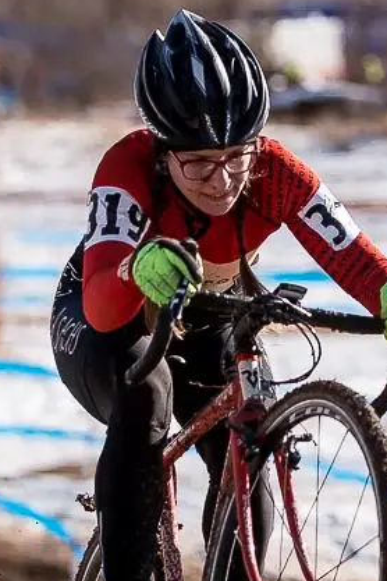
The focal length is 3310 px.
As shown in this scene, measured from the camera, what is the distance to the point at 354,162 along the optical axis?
2519 inches

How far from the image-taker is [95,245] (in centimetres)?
794

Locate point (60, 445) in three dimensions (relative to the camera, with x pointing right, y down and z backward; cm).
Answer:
(-97, 112, -2404)

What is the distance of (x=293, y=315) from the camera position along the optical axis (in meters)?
7.35

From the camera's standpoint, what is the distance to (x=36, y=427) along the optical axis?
2498cm

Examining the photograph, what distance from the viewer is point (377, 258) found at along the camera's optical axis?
8239 millimetres

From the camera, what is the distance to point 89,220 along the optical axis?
26.4 ft

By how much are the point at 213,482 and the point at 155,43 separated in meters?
1.17

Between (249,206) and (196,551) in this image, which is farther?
(196,551)

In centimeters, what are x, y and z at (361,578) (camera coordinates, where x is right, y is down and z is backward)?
(93, 160, -1841)

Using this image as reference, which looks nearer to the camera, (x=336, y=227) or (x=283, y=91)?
(x=336, y=227)

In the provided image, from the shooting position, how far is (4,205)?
5205cm

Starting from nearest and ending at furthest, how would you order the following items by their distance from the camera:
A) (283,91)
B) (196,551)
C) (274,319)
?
(274,319), (196,551), (283,91)

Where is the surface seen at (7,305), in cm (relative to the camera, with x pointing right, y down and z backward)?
(-194, 16, -3462)

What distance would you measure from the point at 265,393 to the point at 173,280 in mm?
725

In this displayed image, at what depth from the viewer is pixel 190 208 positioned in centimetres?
834

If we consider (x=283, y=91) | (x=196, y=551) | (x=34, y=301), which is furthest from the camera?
(x=283, y=91)

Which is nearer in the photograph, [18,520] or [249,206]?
[249,206]

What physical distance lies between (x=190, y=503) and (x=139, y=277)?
14046 mm

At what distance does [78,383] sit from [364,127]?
64.3 metres

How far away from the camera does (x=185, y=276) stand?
23.4 feet

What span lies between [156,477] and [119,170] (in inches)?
30.0

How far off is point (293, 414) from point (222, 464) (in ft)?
3.19
